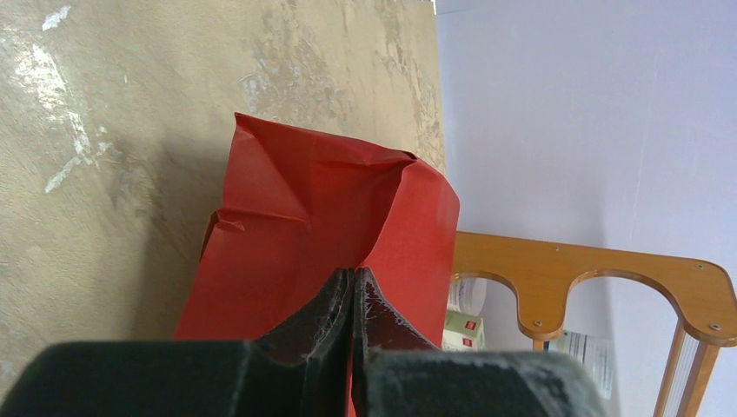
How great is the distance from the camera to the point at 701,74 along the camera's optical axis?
15.03 inches

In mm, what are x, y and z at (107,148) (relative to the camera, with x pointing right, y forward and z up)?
(-122, 170, 30)

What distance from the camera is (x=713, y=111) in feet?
1.27

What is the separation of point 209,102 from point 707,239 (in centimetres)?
54.1

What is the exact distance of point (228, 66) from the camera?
0.22 m

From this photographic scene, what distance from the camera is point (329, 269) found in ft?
0.56

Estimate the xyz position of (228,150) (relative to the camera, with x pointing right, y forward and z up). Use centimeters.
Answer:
(-8.8, 22.6, 3.7)

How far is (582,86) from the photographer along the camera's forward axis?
17.32 inches

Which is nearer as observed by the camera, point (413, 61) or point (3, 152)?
point (3, 152)

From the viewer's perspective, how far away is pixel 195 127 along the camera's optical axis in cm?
20.7

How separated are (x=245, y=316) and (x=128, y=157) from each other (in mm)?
95

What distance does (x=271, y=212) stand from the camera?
0.606 ft

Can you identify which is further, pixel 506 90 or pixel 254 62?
pixel 506 90

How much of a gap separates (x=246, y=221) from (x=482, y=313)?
1.454 feet

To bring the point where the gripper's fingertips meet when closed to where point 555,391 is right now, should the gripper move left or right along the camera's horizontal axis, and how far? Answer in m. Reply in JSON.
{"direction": "right", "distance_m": 0.022}

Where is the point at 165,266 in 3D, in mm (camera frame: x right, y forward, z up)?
(-112, 199, -29)

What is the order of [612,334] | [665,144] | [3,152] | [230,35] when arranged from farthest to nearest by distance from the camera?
[612,334] → [665,144] → [230,35] → [3,152]

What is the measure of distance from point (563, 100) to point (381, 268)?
0.40 meters

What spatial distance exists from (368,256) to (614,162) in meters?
0.42

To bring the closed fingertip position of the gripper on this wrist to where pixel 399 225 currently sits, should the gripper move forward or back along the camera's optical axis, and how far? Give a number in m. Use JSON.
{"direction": "forward", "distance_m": 0.027}

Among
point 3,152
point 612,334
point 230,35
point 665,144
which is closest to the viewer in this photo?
point 3,152

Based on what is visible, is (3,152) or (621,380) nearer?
(3,152)

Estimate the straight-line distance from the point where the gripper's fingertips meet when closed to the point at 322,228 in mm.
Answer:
38

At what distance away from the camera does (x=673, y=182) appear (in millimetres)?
430

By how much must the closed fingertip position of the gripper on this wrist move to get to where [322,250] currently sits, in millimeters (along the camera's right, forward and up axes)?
(-16, 26, 6)

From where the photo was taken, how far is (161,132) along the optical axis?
0.19 meters

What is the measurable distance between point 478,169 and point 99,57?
0.46 m
